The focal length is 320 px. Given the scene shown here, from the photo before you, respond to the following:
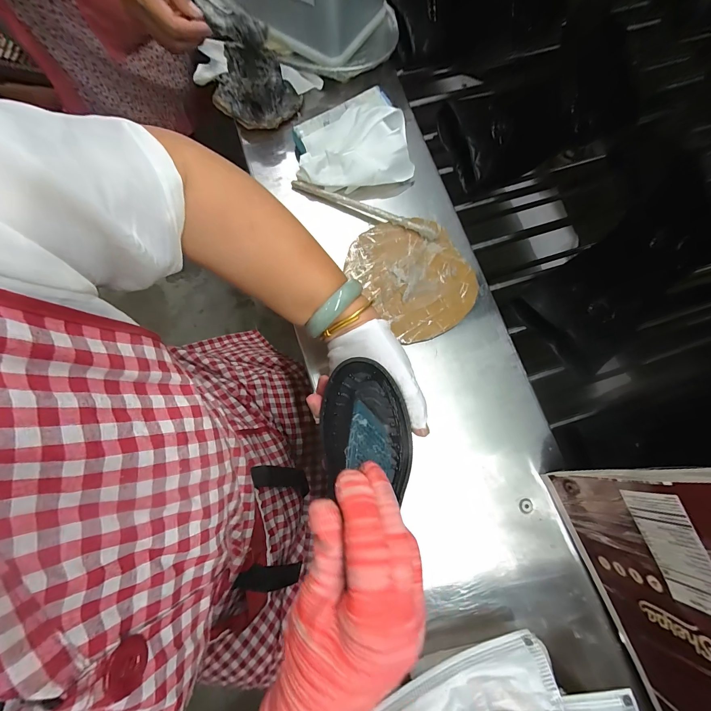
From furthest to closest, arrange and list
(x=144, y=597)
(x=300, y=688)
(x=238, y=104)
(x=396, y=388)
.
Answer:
(x=238, y=104) > (x=396, y=388) > (x=144, y=597) > (x=300, y=688)

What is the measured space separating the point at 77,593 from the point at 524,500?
37.5 cm

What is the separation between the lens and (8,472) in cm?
13.7

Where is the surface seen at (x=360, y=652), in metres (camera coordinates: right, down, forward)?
(0.002, 0.139, 0.152)

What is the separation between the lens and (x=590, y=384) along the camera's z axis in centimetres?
38.2

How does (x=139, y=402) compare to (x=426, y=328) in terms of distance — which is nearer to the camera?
(x=139, y=402)

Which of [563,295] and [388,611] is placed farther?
[563,295]

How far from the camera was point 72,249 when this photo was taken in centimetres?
18.3

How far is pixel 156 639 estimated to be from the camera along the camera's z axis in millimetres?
188

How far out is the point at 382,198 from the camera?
0.449 metres

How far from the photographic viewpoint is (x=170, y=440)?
7.67 inches

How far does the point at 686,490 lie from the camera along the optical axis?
0.216 m

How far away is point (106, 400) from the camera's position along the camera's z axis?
17.2cm

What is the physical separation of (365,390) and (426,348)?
140 mm

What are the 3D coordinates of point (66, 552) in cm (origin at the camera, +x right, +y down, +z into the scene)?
(-13.7, 9.3, 15.4)

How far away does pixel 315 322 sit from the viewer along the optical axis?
0.290 meters

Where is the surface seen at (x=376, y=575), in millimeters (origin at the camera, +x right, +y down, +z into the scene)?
(11, 110, 162)

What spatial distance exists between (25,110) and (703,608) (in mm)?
522

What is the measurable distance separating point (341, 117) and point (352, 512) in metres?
0.462

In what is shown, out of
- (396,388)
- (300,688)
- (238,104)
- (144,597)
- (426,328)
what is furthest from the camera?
(238,104)

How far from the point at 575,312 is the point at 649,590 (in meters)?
0.272

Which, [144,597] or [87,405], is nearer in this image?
[87,405]

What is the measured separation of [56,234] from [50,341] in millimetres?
65
